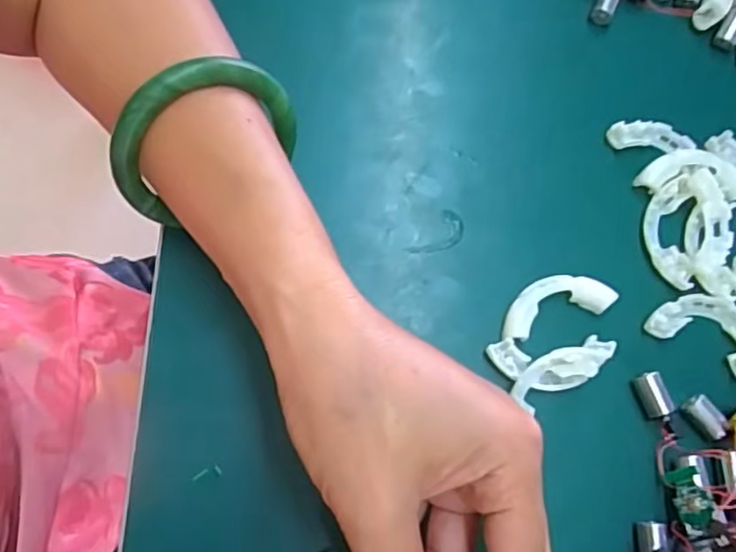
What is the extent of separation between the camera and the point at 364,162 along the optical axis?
331 millimetres

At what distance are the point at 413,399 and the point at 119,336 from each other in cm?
25.9

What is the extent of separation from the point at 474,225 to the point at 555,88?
0.091m

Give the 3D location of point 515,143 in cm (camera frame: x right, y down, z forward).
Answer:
(7.5, -6.7, 33.6)

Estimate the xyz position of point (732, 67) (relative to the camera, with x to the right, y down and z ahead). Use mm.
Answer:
(196, -112, 358)

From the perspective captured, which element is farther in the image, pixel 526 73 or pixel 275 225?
pixel 526 73

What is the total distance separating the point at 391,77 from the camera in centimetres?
34.4

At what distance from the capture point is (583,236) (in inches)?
12.77

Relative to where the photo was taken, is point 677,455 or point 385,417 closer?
point 385,417

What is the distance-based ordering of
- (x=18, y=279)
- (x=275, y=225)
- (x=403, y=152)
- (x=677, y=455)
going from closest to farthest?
(x=275, y=225), (x=677, y=455), (x=403, y=152), (x=18, y=279)

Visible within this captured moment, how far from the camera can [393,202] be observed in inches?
12.74

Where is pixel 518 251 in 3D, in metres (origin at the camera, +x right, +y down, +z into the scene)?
(0.072, -0.012, 0.320)

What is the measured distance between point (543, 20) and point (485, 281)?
0.152 meters

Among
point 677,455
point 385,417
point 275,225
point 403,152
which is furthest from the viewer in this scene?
point 403,152

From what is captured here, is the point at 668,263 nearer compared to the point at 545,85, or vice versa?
the point at 668,263

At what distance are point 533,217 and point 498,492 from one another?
15.6 cm

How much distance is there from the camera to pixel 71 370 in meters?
0.363

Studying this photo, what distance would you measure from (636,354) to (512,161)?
111 millimetres

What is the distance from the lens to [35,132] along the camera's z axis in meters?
1.101

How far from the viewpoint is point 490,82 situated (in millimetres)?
343

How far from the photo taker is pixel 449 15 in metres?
0.355

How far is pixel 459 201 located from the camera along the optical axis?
0.326 m

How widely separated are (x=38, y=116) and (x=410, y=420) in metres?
1.087
